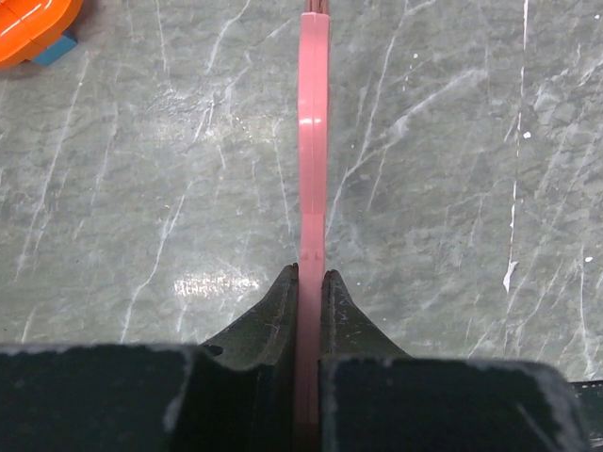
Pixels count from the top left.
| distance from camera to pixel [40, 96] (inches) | 13.5 |
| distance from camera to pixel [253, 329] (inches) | 3.6 |
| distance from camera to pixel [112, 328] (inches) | 14.8 |
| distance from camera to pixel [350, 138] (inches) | 14.0 |
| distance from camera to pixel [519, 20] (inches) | 13.6 |
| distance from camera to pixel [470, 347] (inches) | 15.4 |
